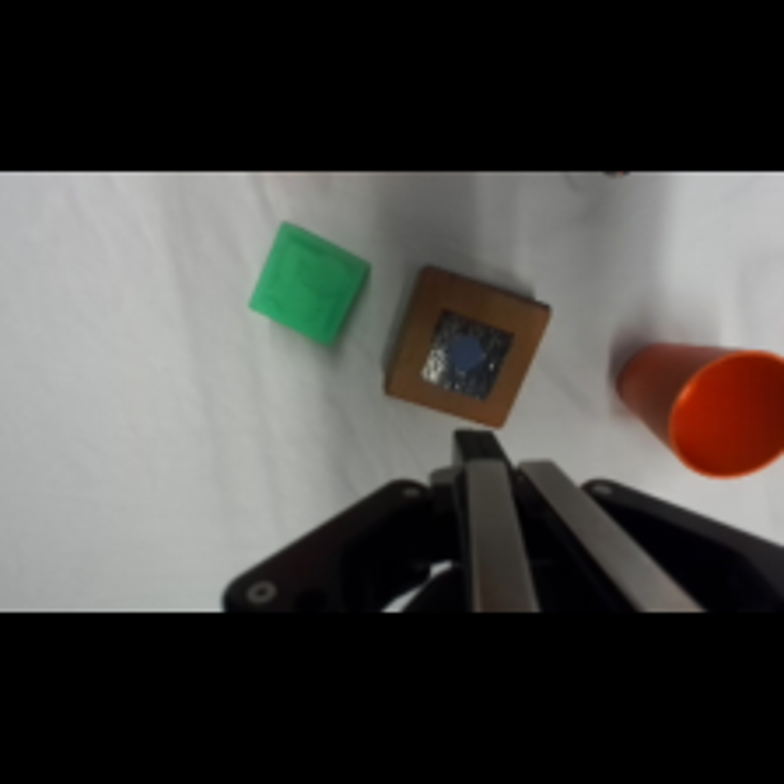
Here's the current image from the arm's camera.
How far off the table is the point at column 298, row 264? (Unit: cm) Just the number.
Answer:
5.2
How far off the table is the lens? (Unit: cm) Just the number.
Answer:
31.9
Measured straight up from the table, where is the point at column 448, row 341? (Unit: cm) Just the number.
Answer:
3.7
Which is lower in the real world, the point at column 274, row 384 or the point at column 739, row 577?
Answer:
point at column 274, row 384
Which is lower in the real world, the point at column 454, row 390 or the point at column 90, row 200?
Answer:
point at column 90, row 200
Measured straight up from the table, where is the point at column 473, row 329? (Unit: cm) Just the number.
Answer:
3.8
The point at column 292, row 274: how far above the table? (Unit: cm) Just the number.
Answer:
5.2
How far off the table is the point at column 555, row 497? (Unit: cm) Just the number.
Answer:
22.9
